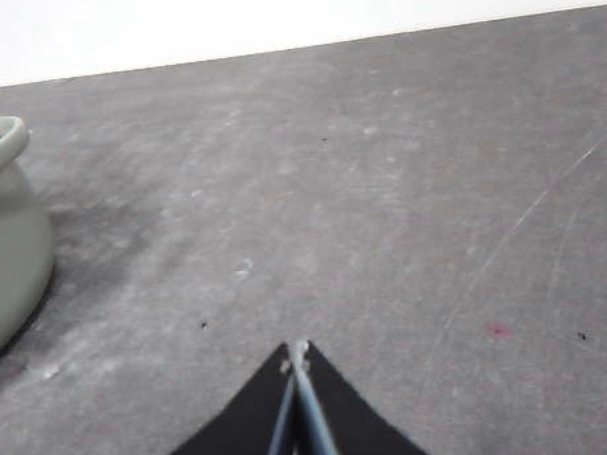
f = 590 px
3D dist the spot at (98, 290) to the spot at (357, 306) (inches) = 6.9
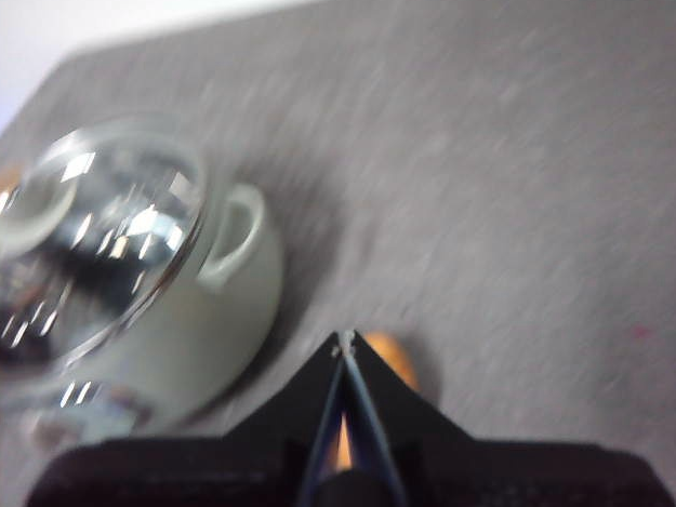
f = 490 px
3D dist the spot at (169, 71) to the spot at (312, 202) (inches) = 16.8
